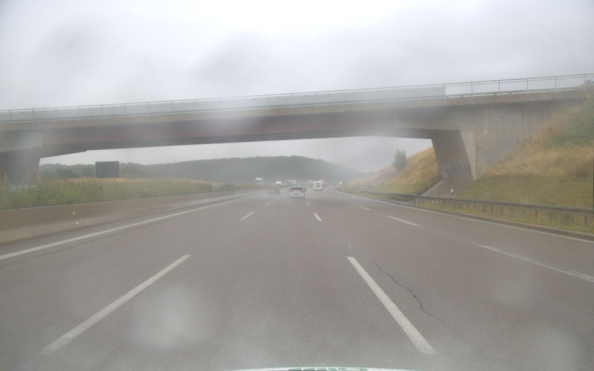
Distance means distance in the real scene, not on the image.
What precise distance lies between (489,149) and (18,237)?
3934 cm

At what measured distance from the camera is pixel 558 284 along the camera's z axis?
7962mm

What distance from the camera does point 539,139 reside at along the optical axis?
3945 centimetres

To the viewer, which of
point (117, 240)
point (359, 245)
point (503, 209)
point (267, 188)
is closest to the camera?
point (359, 245)

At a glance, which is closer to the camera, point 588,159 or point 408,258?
point 408,258

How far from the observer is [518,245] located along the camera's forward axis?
13.0 metres

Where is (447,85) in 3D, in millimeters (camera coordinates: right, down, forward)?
(12615, -8028, 43357)

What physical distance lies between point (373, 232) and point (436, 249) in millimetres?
4741

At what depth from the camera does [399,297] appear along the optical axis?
6896mm

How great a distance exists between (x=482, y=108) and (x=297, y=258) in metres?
38.0

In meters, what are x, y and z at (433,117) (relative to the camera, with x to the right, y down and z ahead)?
(11.81, -5.57, 44.86)

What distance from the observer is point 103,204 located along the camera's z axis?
19.4 m

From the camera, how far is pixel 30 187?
16005 millimetres

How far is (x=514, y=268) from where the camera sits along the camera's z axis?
940 cm

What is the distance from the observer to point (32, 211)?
45.4 ft

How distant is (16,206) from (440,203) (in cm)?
2785

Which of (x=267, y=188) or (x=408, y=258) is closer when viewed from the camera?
(x=408, y=258)

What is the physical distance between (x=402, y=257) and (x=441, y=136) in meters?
42.0

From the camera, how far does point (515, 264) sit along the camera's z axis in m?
9.95

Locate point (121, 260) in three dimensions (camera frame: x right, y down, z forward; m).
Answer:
(-3.65, 1.50, 10.13)

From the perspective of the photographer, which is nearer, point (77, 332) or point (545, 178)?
point (77, 332)

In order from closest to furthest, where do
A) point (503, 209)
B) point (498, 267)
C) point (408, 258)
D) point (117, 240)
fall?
point (498, 267) → point (408, 258) → point (117, 240) → point (503, 209)

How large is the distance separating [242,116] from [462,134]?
19.8m
